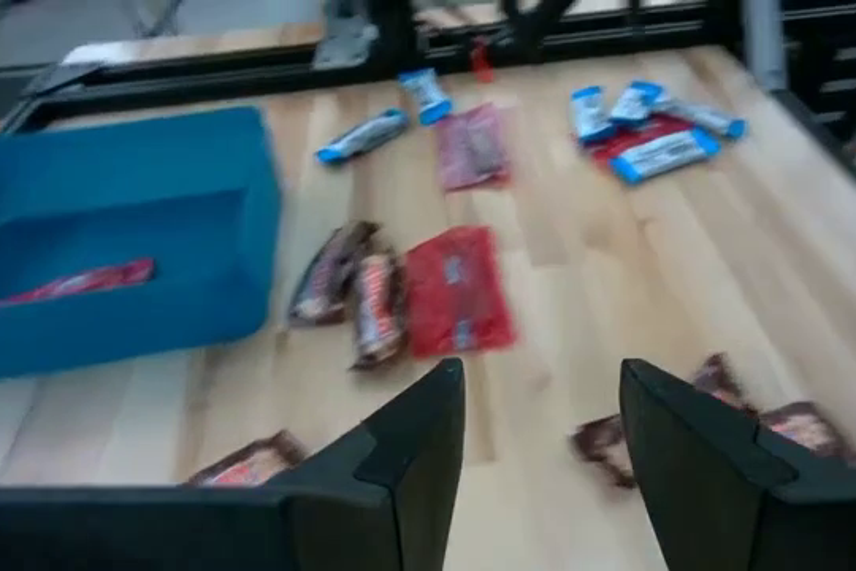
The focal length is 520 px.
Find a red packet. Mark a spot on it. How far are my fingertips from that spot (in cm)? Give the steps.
Where the fingertips would meet: pixel (545, 380), depth ≈ 11.0 cm
Red packet: pixel (458, 314), depth ≈ 32.9 cm
Ahead = object depth - fingertip depth = 32.9 - 11.0 = 21.9 cm
Right of the fingertips ≈ -3.5 cm
Down from the fingertips ≈ -0.3 cm
Straight-line distance = √(ahead² + right² + down²) = √(21.9² + (-3.5)² + (-0.3)²) = 22.2 cm
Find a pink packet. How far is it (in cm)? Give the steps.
Location: (470, 132)
Opposite edges: (439, 151), (502, 142)
Apparent span = √((502 - 439)² + (151 - 142)²) = 64 px
Physical span ≈ 5.6 cm
Depth = focal length × physical span / apparent span = 520 × 5.6 / 64 = 45.5 cm
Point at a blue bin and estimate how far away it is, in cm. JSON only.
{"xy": [110, 195], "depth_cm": 42.1}
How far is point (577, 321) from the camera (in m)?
0.332
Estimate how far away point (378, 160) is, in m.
0.455
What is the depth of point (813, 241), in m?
0.369
